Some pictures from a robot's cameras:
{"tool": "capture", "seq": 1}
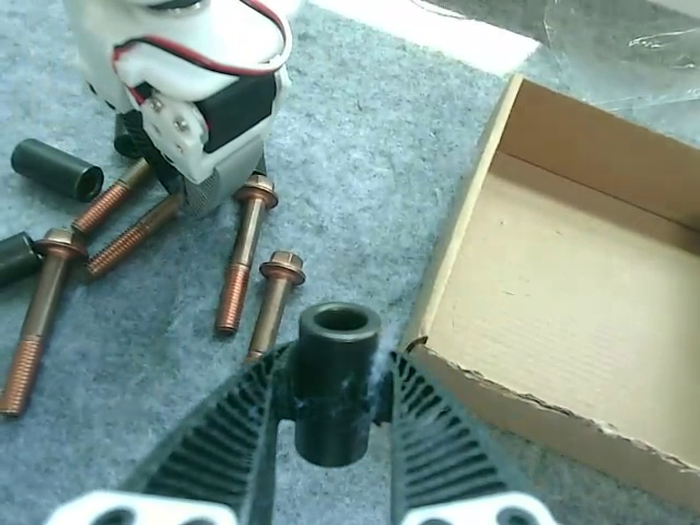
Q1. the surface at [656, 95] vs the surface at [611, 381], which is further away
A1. surface at [656, 95]

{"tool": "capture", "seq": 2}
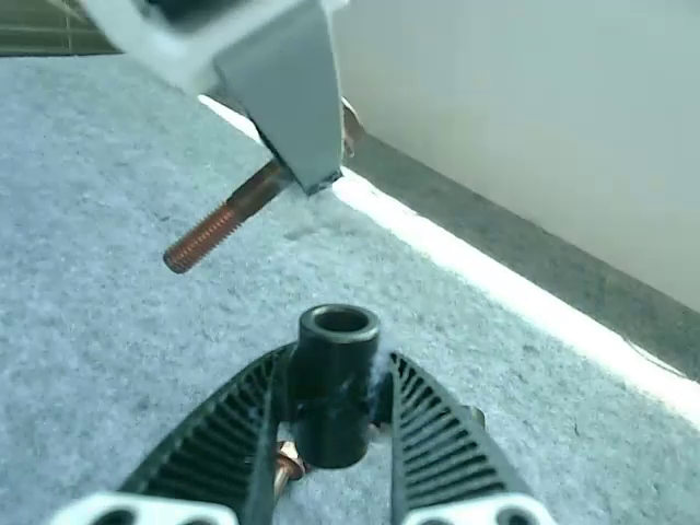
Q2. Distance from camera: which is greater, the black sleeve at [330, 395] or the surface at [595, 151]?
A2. surface at [595, 151]

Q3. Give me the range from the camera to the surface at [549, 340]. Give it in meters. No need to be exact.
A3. 0.35

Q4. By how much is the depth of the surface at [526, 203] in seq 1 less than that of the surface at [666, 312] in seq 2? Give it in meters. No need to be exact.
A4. 0.14

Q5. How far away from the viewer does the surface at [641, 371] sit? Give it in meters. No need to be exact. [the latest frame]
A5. 0.34

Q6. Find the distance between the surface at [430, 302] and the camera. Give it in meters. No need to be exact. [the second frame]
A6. 0.35

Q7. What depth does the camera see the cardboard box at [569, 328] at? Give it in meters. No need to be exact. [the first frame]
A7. 0.23

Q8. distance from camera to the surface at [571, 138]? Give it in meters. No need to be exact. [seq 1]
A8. 0.26

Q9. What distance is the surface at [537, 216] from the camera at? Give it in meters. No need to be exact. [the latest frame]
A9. 0.49

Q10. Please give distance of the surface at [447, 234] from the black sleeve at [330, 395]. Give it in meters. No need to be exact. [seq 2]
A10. 0.34

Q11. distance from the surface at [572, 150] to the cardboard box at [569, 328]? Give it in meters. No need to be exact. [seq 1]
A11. 0.10

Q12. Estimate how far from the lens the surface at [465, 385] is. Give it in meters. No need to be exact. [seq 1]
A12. 0.18

